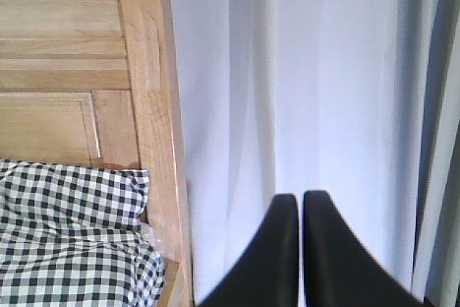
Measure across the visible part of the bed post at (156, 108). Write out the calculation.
Real size: about 7.2 cm
Opposite edges: (135, 110), (179, 106)
Apparent size = sqrt((179 - 135)^2 + (110 - 106)^2) = 44 px
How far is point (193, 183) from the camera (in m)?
0.948
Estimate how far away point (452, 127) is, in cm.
104.7
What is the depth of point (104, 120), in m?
0.812
